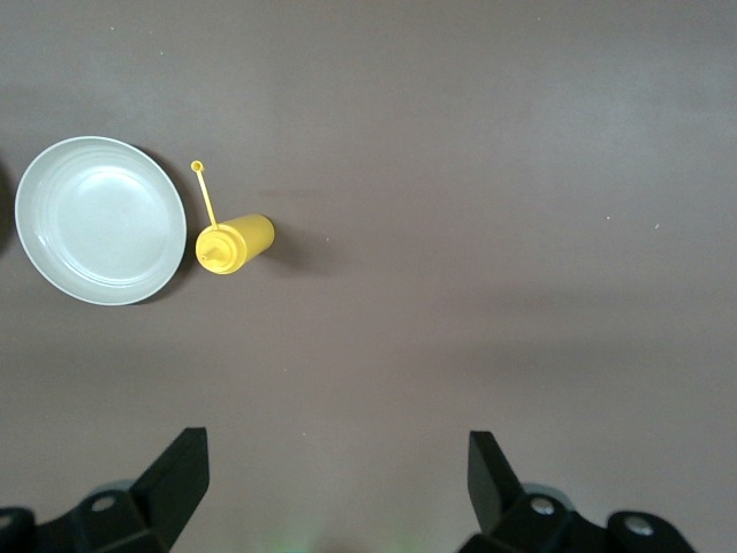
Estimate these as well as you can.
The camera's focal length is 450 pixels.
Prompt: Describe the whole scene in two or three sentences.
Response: A pale, round plate and a yellow squeeze bottle sit close together toward the left side of a plain grey surface. The bottle has a thin yellow strap with a small cap sticking out from it. Two black gripper fingers reach in from the bottom edge, and the rest of the surface is mostly empty.

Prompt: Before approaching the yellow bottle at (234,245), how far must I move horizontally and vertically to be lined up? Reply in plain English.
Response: Before approaching the yellow bottle at (234,245), the arm must first move 113 mm left and 60 mm up.

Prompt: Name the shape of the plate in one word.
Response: Round

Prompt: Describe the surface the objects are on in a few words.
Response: A smooth, plain grey surface

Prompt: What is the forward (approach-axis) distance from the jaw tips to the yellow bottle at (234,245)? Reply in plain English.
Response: The along-axis distance from the fingertips to the yellow bottle at (234,245) works out to 257 mm.

